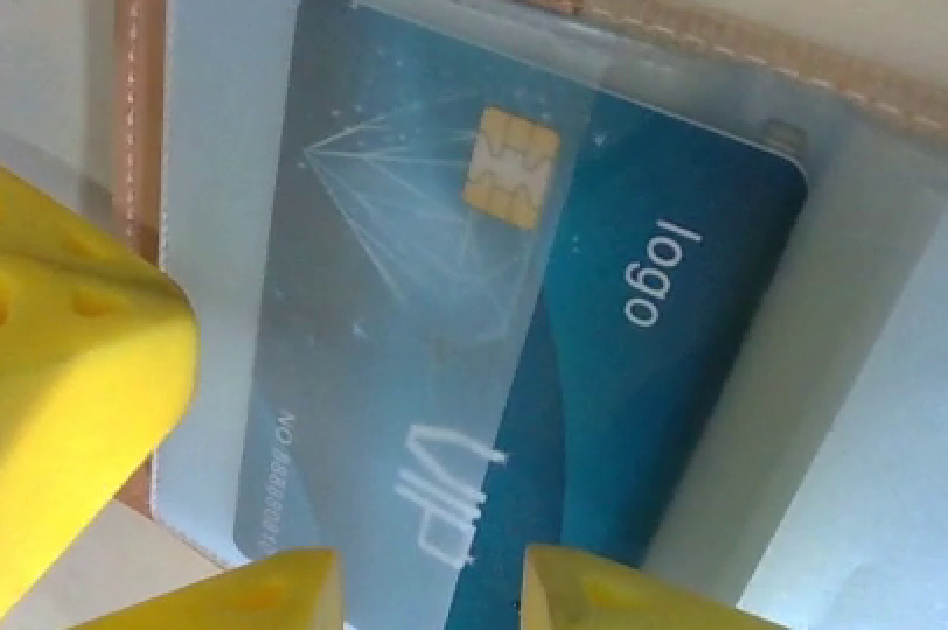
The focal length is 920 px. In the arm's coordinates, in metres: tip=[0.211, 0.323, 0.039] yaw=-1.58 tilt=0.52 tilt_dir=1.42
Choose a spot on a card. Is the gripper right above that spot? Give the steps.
Card: pixel (496, 339)
Going straight down, the gripper lands at: (508, 499)
Offset right in the picture ≈ -0.003 m
Offset up in the picture ≈ 0.020 m
Picture right, in the arm's axes = (cos(yaw), sin(yaw)) = (cos(-1.58), sin(-1.58)) = (-0.009, -1.000)
Picture up, in the arm's axes = (-sin(yaw), cos(yaw)) = (1.000, -0.009)
Move = offset right · picture right + offset up · picture up = -0.003 · (-0.009, -1.000) + 0.020 · (1.000, -0.009) = (0.020, 0.003) m
Goal = tip + move = (0.211, 0.323) + (0.020, 0.003) = (0.231, 0.326) m
Distance to move = √(0.020² + 0.003²) = 0.02022 m
Lined up (within 0.02 m)? 0.02022 ≥ 0.02, so no
